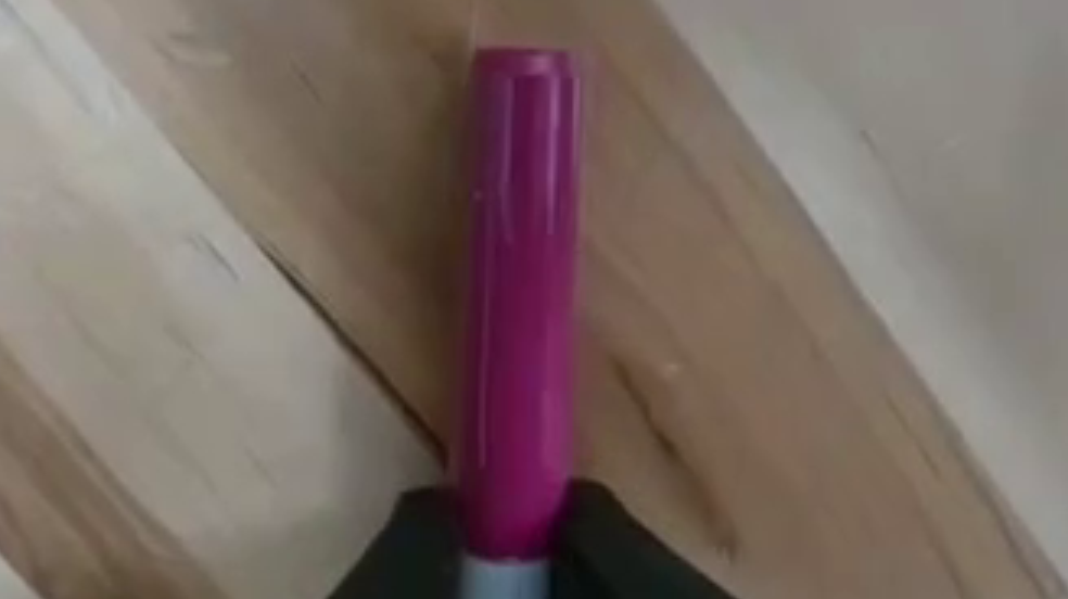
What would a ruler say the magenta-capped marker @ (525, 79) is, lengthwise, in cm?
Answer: 3.8 centimetres
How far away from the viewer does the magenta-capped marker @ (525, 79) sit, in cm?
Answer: 7.2 centimetres
